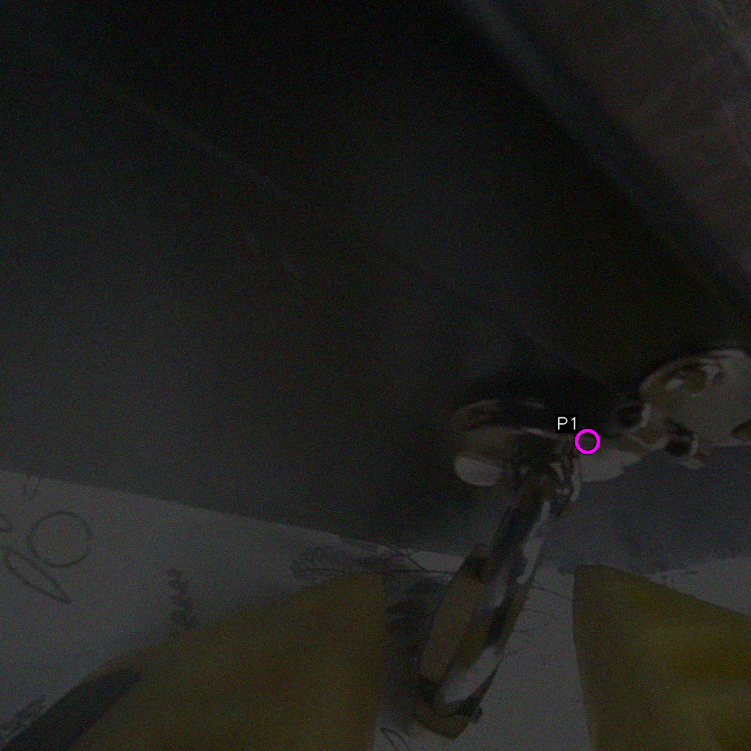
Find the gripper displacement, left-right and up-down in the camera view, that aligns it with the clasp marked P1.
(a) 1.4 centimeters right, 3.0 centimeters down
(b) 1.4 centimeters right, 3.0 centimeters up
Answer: b
